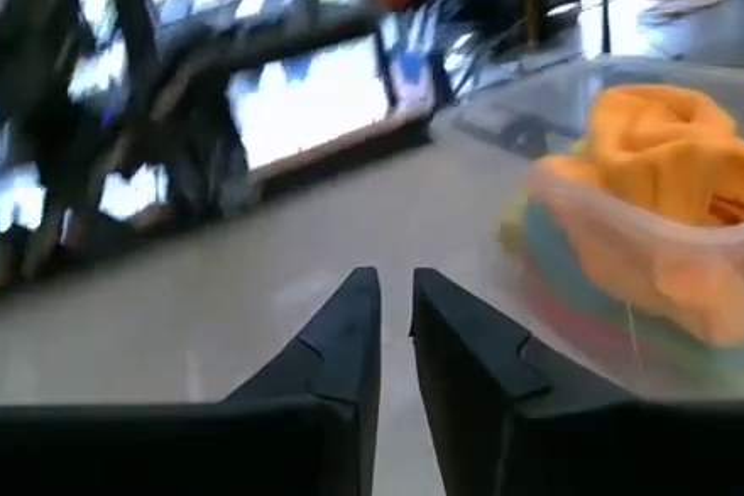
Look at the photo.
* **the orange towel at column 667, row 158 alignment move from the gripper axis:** Right 6.8 in, down 1.3 in
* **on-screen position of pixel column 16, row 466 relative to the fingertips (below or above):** Below
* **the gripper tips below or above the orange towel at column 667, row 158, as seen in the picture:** Below
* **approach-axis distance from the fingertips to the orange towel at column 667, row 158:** 8.1 in
